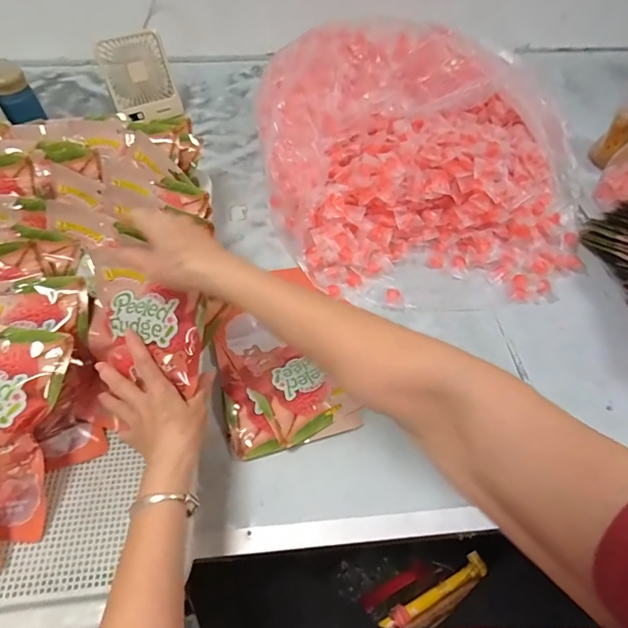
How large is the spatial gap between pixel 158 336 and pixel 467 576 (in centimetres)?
50.7

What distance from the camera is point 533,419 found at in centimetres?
25.0

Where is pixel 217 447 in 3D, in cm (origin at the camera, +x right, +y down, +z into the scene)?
(-11.5, 15.8, 49.1)

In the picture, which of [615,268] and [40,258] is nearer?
[40,258]

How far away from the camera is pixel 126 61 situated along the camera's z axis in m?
0.826

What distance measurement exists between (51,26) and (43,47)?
2.44 inches

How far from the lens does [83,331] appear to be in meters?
0.466

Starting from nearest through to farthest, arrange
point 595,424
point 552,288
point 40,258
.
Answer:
point 40,258 < point 595,424 < point 552,288

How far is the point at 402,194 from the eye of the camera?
2.172 ft

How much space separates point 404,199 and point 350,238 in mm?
115

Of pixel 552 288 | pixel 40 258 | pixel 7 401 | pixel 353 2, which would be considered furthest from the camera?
pixel 353 2

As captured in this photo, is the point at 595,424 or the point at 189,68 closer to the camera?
the point at 595,424

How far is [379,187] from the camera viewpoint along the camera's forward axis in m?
0.652

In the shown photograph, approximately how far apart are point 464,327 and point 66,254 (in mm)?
531

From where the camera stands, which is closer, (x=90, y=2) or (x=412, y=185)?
(x=412, y=185)

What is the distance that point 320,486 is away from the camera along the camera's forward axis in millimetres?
487

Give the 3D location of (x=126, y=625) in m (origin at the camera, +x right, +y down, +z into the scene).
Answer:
(-0.123, 0.205, 0.273)

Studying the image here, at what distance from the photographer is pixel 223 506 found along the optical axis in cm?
45.9

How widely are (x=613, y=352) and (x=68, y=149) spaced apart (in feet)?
2.613

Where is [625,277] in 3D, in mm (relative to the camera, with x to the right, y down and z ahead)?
(475, -55, 634)

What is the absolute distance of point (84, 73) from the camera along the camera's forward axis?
1021 mm

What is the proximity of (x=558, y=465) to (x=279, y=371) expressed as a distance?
0.348m

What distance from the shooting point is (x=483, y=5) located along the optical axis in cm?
113.0
